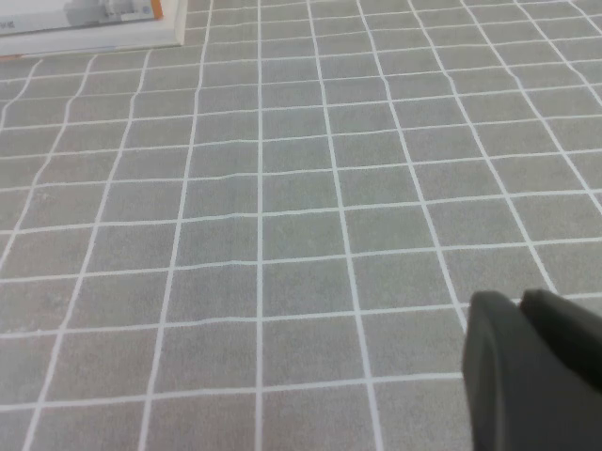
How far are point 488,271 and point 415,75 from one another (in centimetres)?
20.8

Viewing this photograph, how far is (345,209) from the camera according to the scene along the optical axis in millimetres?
333

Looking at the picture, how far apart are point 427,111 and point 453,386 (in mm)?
224

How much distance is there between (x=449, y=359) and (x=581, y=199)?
0.466 feet

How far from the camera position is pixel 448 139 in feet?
1.243

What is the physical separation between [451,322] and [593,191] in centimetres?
13.5

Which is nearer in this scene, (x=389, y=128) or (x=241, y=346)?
(x=241, y=346)

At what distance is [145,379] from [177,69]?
297 millimetres

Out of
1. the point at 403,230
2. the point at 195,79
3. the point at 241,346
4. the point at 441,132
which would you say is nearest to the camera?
the point at 241,346

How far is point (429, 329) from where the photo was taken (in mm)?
267

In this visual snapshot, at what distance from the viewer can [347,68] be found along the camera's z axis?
45.8cm

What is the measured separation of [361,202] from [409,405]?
0.437 ft

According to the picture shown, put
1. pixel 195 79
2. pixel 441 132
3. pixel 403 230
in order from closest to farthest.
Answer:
pixel 403 230 → pixel 441 132 → pixel 195 79

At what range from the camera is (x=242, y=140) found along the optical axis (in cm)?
39.2

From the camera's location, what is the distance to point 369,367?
0.831 ft

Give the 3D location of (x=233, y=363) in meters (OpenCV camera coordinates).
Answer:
(-0.027, 0.060, 0.259)

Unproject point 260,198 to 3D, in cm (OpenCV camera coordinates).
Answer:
(-2.0, -2.0, 34.6)

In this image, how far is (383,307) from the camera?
27.8cm

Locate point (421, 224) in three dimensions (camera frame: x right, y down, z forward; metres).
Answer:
(0.072, -0.004, 0.320)

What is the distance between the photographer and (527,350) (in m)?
0.090

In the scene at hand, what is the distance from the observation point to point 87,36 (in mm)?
502

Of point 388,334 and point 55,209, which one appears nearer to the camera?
point 388,334

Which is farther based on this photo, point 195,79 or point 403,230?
point 195,79
